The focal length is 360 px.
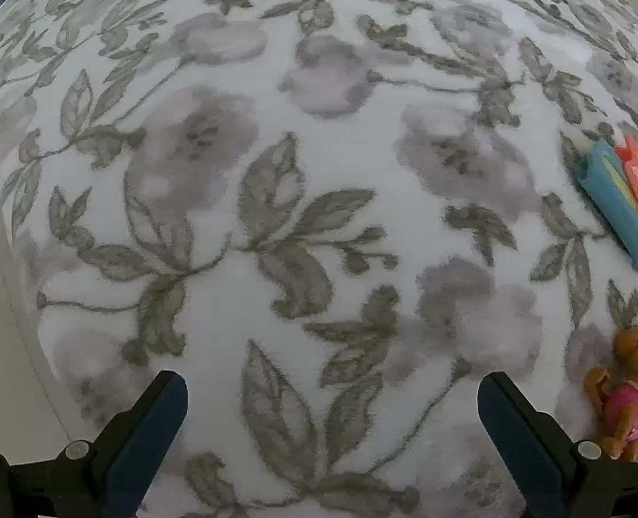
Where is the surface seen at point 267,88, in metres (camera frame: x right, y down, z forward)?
(-0.027, -0.087, 0.166)

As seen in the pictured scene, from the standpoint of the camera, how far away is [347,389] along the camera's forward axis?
13.0 centimetres

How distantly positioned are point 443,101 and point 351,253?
98 millimetres

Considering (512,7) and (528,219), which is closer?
(528,219)

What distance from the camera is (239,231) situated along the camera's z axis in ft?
0.480

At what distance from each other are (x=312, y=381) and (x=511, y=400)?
2.89 inches

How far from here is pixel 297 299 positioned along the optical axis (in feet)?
0.456

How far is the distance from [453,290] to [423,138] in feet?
0.242

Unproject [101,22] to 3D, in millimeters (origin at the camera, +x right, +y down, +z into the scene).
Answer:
(-169, -185, 192)

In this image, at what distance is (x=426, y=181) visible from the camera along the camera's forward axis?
0.503 ft

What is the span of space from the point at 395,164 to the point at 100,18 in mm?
259

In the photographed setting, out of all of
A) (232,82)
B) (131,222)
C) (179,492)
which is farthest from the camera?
(232,82)

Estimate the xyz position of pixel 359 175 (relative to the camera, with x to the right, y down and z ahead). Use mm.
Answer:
(18, -37, 154)

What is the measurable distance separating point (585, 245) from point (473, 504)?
0.138 metres

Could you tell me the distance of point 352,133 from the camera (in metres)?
0.159

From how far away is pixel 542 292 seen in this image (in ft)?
0.461

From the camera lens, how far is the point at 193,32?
0.181m

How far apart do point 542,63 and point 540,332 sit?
0.597 ft

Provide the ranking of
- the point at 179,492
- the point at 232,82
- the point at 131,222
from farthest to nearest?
the point at 232,82 → the point at 131,222 → the point at 179,492

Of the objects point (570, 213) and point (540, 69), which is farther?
point (540, 69)

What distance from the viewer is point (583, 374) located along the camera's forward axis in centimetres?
13.0

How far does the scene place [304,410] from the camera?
0.127 metres

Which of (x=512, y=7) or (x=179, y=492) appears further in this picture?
(x=512, y=7)
